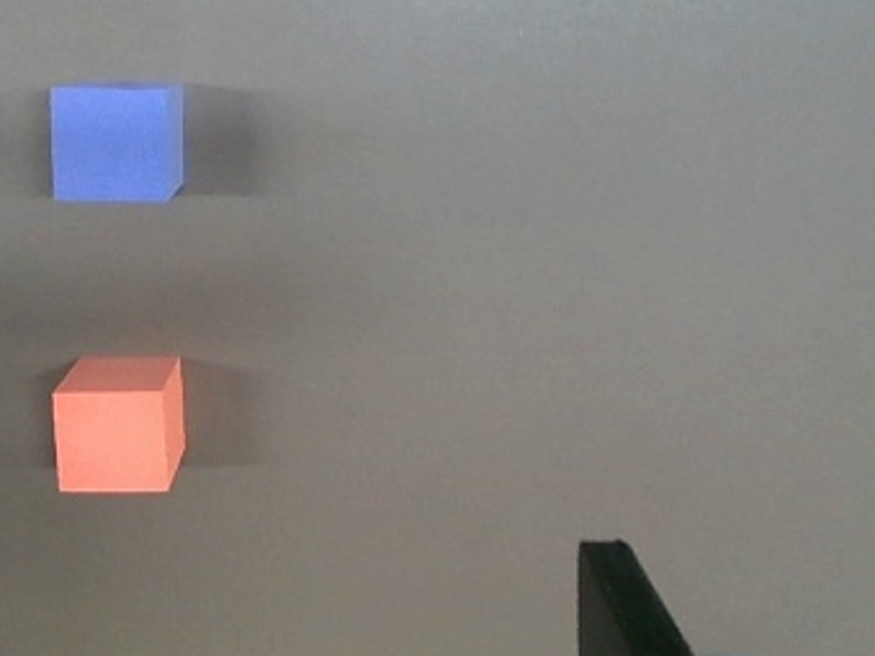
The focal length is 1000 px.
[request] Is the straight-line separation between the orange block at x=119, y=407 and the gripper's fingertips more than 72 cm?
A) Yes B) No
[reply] B
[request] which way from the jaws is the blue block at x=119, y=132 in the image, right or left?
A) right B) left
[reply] B
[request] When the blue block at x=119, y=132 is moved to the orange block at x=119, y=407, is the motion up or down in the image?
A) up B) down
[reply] B
